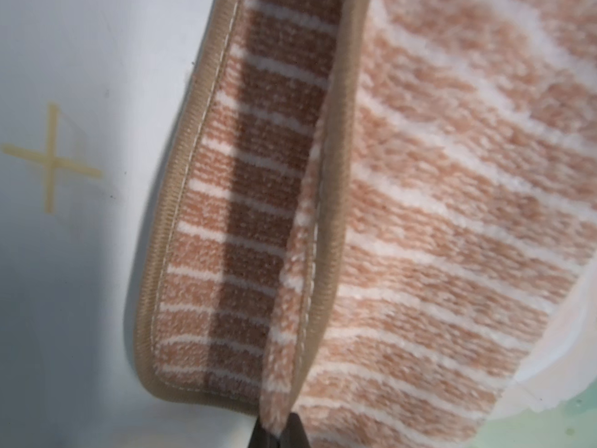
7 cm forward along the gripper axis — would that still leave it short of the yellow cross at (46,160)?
no
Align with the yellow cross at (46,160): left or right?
Hmm, left.
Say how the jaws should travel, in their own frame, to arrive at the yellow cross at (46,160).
Move 7.7 cm to the left, 6.4 cm up and 3.8 cm forward.
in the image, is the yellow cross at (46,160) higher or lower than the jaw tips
In the image, the yellow cross at (46,160) appears higher than the jaw tips.
